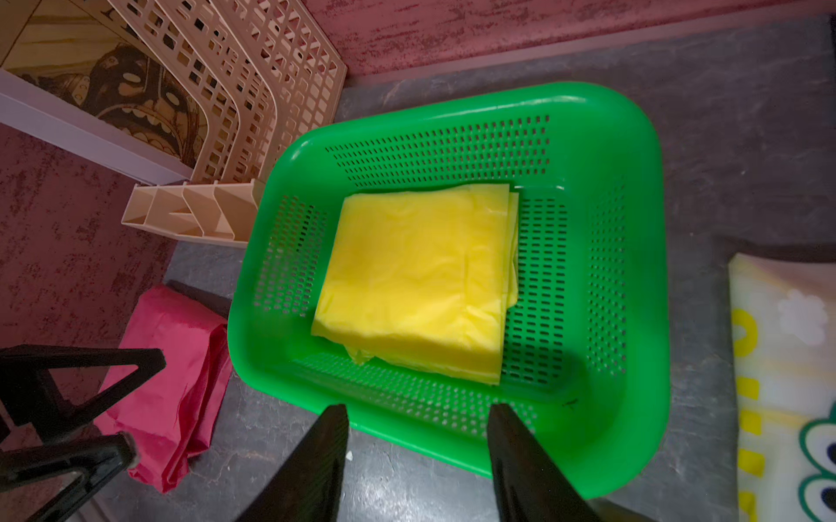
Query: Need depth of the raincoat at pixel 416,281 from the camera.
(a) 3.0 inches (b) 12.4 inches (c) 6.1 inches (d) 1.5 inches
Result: (b)
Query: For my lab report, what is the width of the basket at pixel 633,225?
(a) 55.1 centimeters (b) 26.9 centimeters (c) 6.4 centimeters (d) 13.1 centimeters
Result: (b)
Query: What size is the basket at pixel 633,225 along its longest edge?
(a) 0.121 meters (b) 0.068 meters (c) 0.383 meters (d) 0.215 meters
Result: (c)
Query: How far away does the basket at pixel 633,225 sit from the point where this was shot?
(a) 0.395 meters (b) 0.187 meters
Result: (b)
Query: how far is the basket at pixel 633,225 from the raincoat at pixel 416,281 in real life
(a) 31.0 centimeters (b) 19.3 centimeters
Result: (b)
